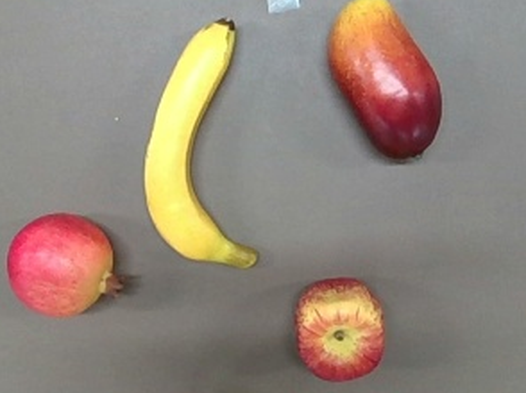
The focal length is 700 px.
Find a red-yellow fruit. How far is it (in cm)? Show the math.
Location: (380, 68)
Opposite edges: (342, 9), (427, 146)
Size in the image = sqrt((427 - 342)^2 + (146 - 9)^2) = 161 px
Actual size: about 11.5 cm
Depth = focal length * actual size / size in the image = 700 * 11.5 / 161 = 50.0 cm
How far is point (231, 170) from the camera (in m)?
0.548
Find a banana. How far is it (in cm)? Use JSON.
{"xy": [181, 218], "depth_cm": 51.9}
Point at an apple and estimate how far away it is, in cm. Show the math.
Location: (340, 331)
Opposite edges: (339, 277), (339, 381)
Size in the image = 381 - 277 = 104 px
Actual size: about 7.3 cm
Depth = focal length * actual size / size in the image = 700 * 7.3 / 104 = 49.1 cm
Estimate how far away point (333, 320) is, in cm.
48.5
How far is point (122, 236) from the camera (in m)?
0.558
